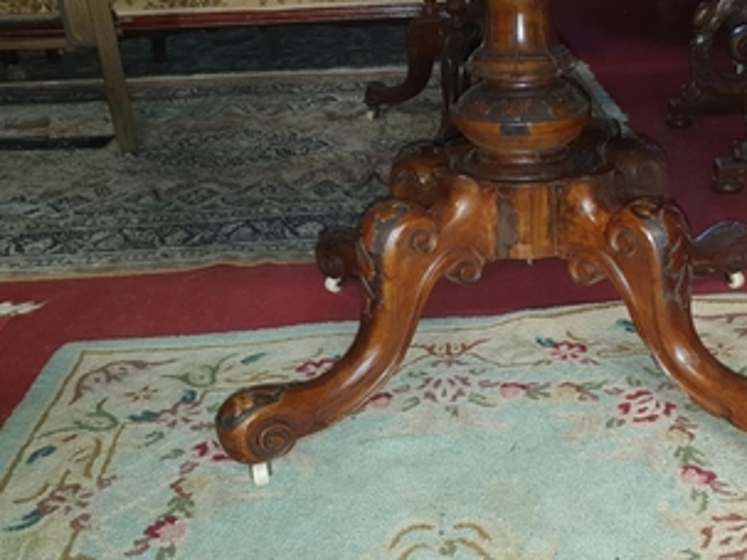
Input: please estimate depth for the scroll foot located at <385, 319>
Tell me briefly.
Output: Depth: 1.82 meters.
Input: please estimate depth for the point at <89, 287>
Tell me briefly.
Output: Depth: 2.44 meters.
Input: please estimate depth for the point at <126, 445>
Tell me briefly.
Output: Depth: 1.93 meters.
Input: please estimate depth for the point at <669, 487>
Tell me briefly.
Output: Depth: 1.82 meters.
Input: please estimate depth for the point at <107, 381>
Tell me briefly.
Output: Depth: 2.09 meters.
